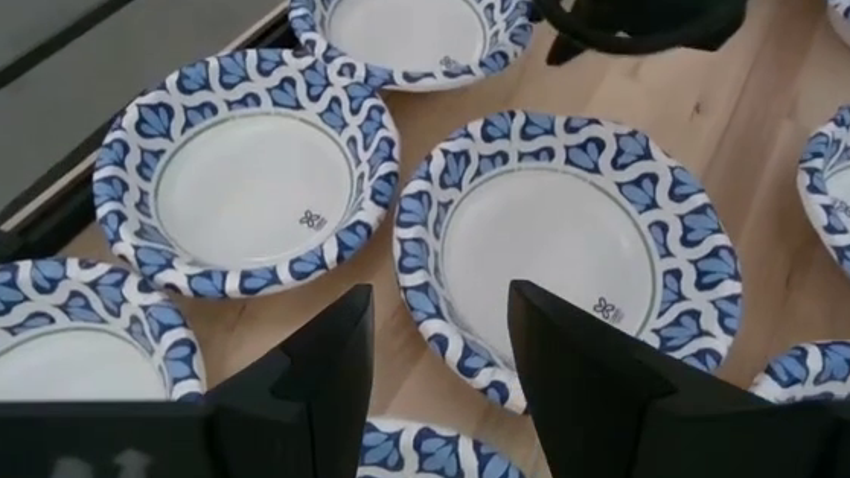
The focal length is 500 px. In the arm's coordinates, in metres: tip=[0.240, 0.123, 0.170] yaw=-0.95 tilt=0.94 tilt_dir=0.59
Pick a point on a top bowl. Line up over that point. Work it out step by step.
Top bowl: at (837, 165)
Where the gripper would land: (405, 431)
Gap right in the picture ≈ 0.311 m
Gap up in the picture ≈ 0.179 m
Picture right, in the arm's axes = (cos(yaw), sin(yaw)) = (cos(-0.95), sin(-0.95)) = (0.582, -0.813)
Picture up, in the arm's axes = (-sin(yaw), cos(yaw)) = (0.813, 0.582)
Move = gap right * picture right + gap up * picture up = 0.311 * (0.582, -0.813) + 0.179 * (0.813, 0.582) = (0.327, -0.149) m
Goal = tip + move = (0.240, 0.123) + (0.327, -0.149) = (0.567, -0.026) m
Distance to move = sqrt(0.327^2 + (-0.149)^2) = 0.359 m
Lined up already (within 0.02 m)? 0.359 >= 0.02, so no
